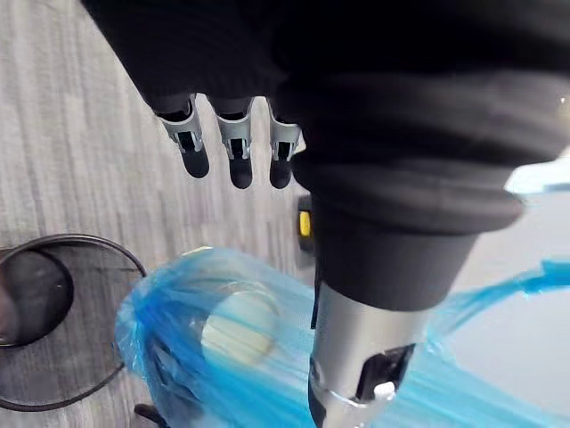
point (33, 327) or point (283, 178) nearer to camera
point (283, 178)
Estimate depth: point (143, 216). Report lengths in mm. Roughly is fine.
644
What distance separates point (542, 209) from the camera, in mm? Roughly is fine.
1150
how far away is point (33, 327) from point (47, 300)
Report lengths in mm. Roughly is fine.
46
